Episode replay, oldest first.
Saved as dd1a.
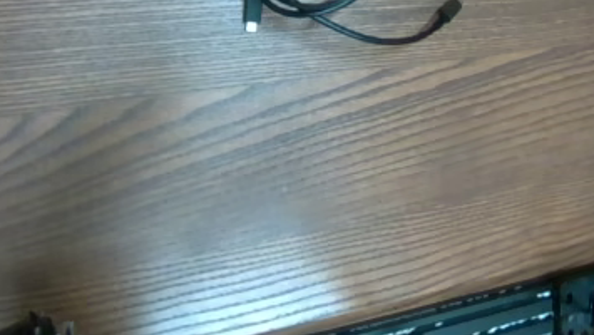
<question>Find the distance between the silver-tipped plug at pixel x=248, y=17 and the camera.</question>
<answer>38.9 centimeters</answer>
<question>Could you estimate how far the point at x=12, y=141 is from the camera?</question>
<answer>37.5 centimeters</answer>
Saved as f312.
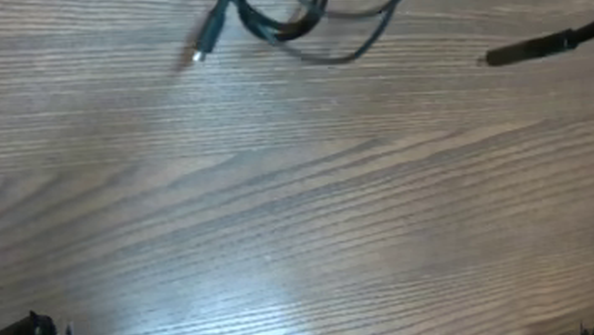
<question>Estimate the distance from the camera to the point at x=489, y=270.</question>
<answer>46.2 centimeters</answer>
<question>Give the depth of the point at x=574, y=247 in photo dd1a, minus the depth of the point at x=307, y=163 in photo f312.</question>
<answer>8.0 centimeters</answer>
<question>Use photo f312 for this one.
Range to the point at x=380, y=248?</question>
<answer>43.6 centimeters</answer>
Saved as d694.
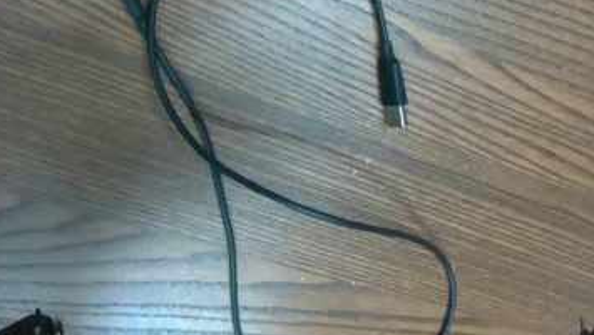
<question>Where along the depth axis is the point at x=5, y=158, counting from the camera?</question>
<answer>29.1 centimeters</answer>
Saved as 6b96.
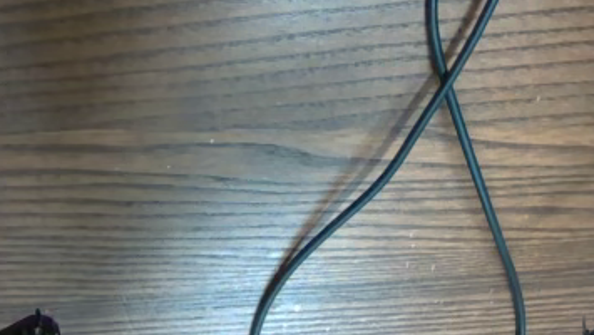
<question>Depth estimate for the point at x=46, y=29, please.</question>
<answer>18.6 centimeters</answer>
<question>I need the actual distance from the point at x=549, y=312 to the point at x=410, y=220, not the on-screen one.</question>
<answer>9.8 centimeters</answer>
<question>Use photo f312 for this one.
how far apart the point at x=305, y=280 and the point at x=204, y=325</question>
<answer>8.2 centimeters</answer>
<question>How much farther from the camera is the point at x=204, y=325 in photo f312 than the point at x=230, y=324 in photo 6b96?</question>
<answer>16.9 centimeters</answer>
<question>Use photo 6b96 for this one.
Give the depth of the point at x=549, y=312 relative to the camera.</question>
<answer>26.8 centimeters</answer>
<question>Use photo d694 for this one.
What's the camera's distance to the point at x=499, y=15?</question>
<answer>31.3 centimeters</answer>
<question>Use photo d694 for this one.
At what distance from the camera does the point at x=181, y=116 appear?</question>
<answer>30.0 centimeters</answer>
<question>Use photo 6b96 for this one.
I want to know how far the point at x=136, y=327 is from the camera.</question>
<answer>23.8 centimeters</answer>
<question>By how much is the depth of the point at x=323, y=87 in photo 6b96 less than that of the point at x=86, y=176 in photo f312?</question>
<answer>17.1 centimeters</answer>
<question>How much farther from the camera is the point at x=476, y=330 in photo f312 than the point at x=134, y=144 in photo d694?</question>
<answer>16.7 centimeters</answer>
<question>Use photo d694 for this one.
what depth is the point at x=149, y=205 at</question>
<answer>31.1 centimeters</answer>
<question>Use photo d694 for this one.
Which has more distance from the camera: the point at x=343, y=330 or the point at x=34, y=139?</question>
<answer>The point at x=343, y=330</answer>
